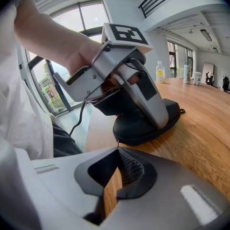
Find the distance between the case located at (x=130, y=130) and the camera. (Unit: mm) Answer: 118 mm
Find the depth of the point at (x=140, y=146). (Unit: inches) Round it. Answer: 5 in
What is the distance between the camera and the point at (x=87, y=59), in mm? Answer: 95 mm
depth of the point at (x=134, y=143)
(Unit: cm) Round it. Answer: 12 cm
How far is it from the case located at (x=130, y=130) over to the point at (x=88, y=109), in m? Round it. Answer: 2.61 m
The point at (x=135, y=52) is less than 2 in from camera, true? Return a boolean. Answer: false
